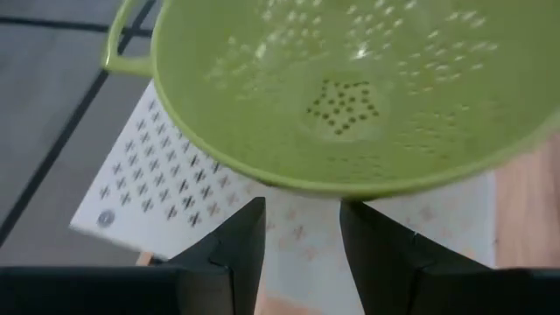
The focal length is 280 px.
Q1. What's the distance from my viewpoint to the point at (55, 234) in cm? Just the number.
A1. 126.2

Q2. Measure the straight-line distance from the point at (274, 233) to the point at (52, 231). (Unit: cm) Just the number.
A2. 155.7

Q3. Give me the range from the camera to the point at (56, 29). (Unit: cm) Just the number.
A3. 190.7

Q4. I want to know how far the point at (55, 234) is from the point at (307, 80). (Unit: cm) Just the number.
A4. 154.5

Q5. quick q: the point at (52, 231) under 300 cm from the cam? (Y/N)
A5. Y

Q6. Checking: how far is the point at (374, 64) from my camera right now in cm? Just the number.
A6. 17.2

